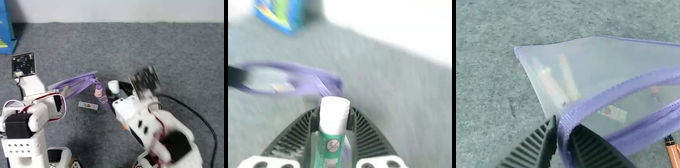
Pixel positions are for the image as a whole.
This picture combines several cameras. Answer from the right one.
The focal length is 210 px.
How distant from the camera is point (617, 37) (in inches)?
12.32

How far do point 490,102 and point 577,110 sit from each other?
7.96 inches

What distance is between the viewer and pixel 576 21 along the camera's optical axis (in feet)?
1.04

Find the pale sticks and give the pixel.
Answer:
(569,79)

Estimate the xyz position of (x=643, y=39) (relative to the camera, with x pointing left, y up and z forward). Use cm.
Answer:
(-11.5, 6.8, 32.3)

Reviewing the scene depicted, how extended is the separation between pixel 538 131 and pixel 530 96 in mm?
180

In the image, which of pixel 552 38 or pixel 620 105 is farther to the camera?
pixel 552 38

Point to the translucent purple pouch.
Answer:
[613,68]

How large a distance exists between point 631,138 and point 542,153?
0.251 feet

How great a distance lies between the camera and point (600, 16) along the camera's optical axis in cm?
32.4

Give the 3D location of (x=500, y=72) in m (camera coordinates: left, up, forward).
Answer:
(0.091, 0.016, 0.290)

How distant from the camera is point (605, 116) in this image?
26.5 centimetres

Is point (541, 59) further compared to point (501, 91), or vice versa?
point (501, 91)

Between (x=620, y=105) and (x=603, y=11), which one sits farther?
(x=603, y=11)

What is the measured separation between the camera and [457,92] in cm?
28.0

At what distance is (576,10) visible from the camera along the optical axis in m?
0.32

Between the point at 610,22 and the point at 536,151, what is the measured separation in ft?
0.89

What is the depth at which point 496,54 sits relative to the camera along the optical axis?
0.29 m

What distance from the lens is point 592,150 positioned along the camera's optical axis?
3.81 inches
